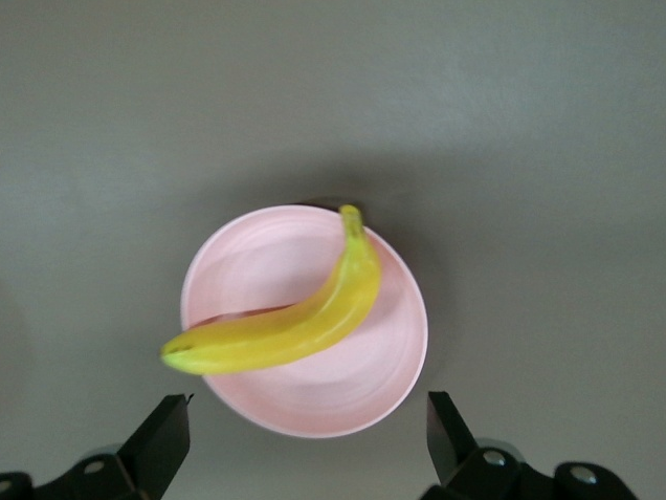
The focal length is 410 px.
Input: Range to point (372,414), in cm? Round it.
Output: ~33 cm
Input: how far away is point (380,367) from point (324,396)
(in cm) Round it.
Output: ~6 cm
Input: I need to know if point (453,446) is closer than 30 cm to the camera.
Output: Yes
